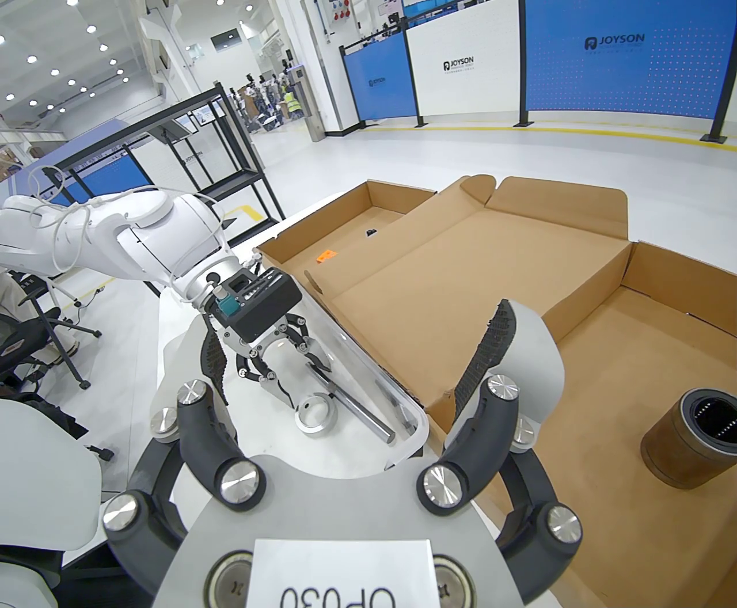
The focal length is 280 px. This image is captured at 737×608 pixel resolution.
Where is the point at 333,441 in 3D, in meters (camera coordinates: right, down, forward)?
(-0.024, 0.157, 0.309)

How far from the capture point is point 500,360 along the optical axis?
84 mm

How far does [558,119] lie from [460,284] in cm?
301.3

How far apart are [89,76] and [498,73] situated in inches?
234.28

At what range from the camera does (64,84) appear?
386.9 cm

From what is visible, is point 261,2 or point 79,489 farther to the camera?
point 261,2

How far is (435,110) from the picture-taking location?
10.339 ft

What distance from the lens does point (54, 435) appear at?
0.350m

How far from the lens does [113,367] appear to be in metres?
1.741

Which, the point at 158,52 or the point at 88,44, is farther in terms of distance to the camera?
the point at 158,52

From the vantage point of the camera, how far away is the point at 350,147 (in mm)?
3597

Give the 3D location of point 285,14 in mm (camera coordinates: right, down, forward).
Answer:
(-941, -3984, 3545)

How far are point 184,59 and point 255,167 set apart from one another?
452.8 centimetres

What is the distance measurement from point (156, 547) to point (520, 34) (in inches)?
133.26

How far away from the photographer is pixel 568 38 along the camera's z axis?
1841 mm

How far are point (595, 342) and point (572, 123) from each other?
2888 mm

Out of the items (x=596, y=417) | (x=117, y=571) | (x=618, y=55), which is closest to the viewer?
(x=596, y=417)

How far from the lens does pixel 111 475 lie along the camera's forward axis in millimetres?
1145

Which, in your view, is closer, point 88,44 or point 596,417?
point 596,417

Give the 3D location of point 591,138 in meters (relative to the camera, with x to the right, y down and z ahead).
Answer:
(1.775, -1.219, 1.892)

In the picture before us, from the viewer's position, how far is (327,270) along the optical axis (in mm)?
428

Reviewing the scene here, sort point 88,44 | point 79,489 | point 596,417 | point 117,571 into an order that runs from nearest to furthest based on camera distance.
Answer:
point 596,417 < point 79,489 < point 117,571 < point 88,44

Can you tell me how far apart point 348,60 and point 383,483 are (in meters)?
4.961
